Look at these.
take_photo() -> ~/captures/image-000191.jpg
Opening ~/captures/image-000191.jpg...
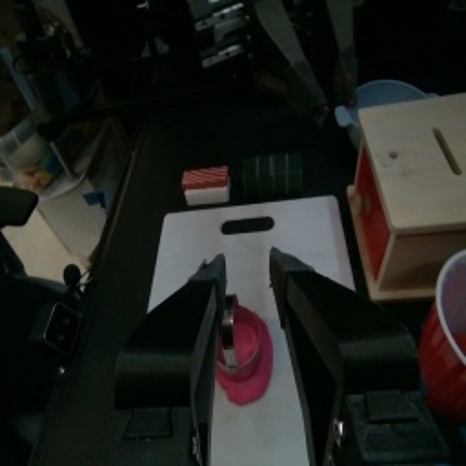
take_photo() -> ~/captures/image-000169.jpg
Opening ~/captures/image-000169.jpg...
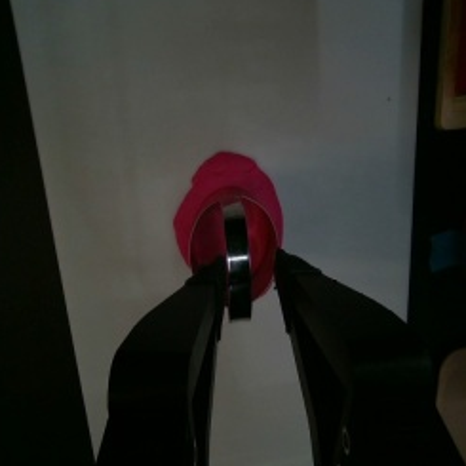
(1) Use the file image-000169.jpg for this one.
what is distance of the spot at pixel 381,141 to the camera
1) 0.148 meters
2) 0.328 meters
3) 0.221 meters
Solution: 3)
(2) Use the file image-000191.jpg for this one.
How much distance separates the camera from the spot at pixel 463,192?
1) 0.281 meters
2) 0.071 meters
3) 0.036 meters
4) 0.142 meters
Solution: 1)
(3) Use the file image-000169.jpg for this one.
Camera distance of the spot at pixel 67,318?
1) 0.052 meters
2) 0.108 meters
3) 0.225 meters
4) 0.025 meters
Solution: 3)
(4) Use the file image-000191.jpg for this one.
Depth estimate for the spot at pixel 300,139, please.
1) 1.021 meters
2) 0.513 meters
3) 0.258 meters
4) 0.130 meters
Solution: 2)
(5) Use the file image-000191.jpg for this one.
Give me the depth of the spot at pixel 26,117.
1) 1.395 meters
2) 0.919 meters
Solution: 2)
